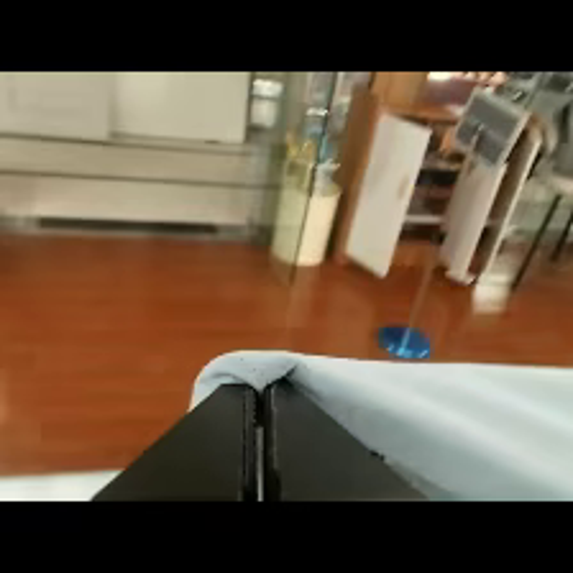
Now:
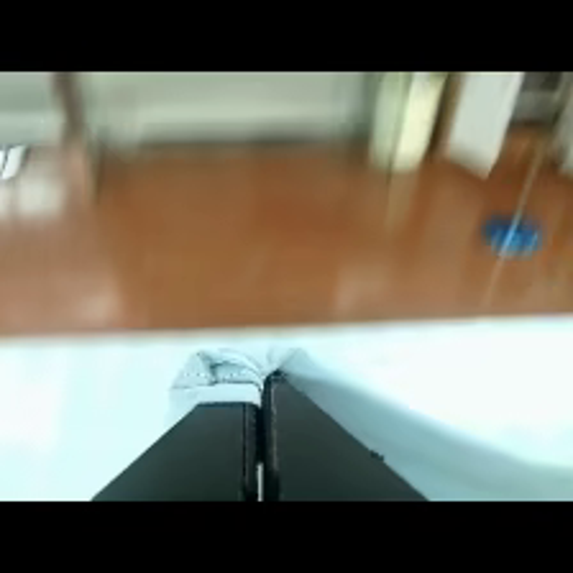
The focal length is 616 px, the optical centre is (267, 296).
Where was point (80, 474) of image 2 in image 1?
out of view
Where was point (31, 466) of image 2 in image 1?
out of view
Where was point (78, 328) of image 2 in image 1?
out of view
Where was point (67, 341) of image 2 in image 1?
out of view
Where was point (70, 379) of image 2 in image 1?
out of view
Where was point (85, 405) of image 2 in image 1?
out of view
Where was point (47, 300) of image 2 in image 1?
out of view
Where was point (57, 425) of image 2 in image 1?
out of view
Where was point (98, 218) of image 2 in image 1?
out of view
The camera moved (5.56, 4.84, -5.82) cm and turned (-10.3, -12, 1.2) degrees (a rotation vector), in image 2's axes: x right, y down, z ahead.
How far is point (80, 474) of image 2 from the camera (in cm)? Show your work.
In image 1: out of view, so can't triangulate
Estimated depth ≈ 79.8 cm
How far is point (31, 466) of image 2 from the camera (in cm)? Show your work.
In image 1: out of view, so can't triangulate
Estimated depth ≈ 80.4 cm
